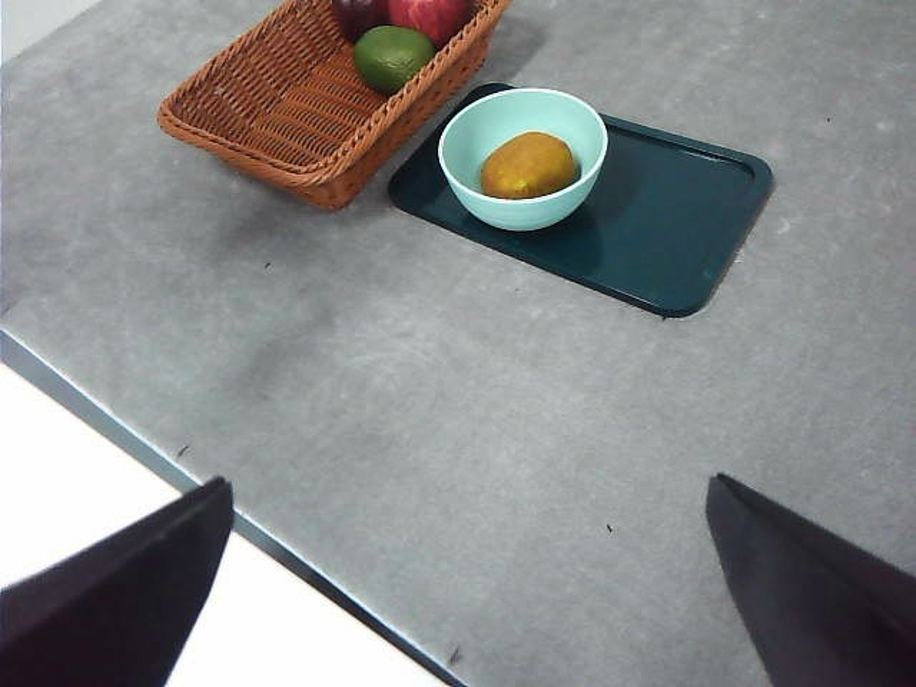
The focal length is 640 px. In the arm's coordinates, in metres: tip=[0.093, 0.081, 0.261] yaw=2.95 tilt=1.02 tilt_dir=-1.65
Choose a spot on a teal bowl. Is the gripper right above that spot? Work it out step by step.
Teal bowl: pixel (504, 202)
Spot straight below the gripper: below the picture
Gap right in the picture ~ -0.009 m
Gap up in the picture ~ 0.290 m
Picture right, in the arm's axes = (cos(yaw), sin(yaw)) = (cos(2.95), sin(2.95)) = (-0.982, 0.190)
Picture up, in the arm's axes = (-sin(yaw), cos(yaw)) = (-0.190, -0.982)
Move = gap right * picture right + gap up * picture up = -0.009 * (-0.982, 0.190) + 0.290 * (-0.190, -0.982) = (-0.046, -0.286) m
Goal = tip + move = (0.093, 0.081) + (-0.046, -0.286) = (0.047, -0.205) m
Length of the move = sqrt((-0.046)**2 + (-0.286)**2) = 0.290 m
Lined up (within 0.02 m)? 0.290 >= 0.02, so no
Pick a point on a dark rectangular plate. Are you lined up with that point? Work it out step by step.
Dark rectangular plate: pixel (673, 213)
Spot straight below the gripper: below the picture
Gap right in the picture ~ 0.110 m
Gap up in the picture ~ 0.313 m
Picture right, in the arm's axes = (cos(yaw), sin(yaw)) = (cos(2.95), sin(2.95)) = (-0.982, 0.190)
Picture up, in the arm's axes = (-sin(yaw), cos(yaw)) = (-0.190, -0.982)
Move = gap right * picture right + gap up * picture up = 0.110 * (-0.982, 0.190) + 0.313 * (-0.190, -0.982) = (-0.167, -0.286) m
Goal = tip + move = (0.093, 0.081) + (-0.167, -0.286) = (-0.074, -0.205) m
Length of the move = sqrt((-0.167)**2 + (-0.286)**2) = 0.331 m
Lined up (within 0.02 m)? 0.331 >= 0.02, so no
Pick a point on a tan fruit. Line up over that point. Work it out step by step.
Tan fruit: pixel (530, 165)
Spot straight below the gripper: below the picture
Gap right in the picture ~ 0.010 m
Gap up in the picture ~ 0.328 m
Picture right, in the arm's axes = (cos(yaw), sin(yaw)) = (cos(2.95), sin(2.95)) = (-0.982, 0.190)
Picture up, in the arm's axes = (-sin(yaw), cos(yaw)) = (-0.190, -0.982)
Move = gap right * picture right + gap up * picture up = 0.010 * (-0.982, 0.190) + 0.328 * (-0.190, -0.982) = (-0.072, -0.320) m
Goal = tip + move = (0.093, 0.081) + (-0.072, -0.320) = (0.021, -0.239) m
Length of the move = sqrt((-0.072)**2 + (-0.320)**2) = 0.328 m
Already lined up (within 0.02 m)? 0.328 >= 0.02, so no
